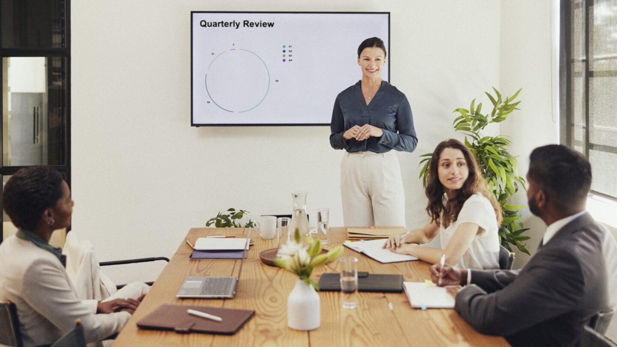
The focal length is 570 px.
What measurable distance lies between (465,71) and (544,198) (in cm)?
315

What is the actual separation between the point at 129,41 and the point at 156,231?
153cm

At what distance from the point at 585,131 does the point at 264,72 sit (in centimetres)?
234

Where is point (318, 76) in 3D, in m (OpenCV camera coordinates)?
(0.08, -0.77, 4.48)

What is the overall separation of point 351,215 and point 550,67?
5.83 ft

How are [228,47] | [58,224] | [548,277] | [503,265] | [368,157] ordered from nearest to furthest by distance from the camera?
[548,277], [58,224], [503,265], [368,157], [228,47]

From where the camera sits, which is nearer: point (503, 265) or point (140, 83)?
point (503, 265)

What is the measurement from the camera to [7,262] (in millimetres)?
1779

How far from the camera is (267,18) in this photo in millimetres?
4422

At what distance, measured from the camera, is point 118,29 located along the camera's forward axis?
446cm

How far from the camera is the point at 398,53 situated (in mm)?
4562

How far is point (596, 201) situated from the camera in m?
3.60

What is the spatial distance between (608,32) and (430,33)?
1446 mm

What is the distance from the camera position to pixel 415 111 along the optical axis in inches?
181

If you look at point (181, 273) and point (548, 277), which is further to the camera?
point (181, 273)

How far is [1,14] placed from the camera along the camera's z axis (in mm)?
4508

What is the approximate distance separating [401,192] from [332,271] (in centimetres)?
168

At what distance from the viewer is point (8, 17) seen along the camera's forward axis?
4.52 metres

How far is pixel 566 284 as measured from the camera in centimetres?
151

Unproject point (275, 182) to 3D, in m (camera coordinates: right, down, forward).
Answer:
(-0.27, 0.07, 4.61)

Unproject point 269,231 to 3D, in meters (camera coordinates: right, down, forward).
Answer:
(-0.19, 0.29, 2.81)

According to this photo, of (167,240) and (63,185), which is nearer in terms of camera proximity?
(63,185)

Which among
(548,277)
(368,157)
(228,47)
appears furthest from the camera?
(228,47)
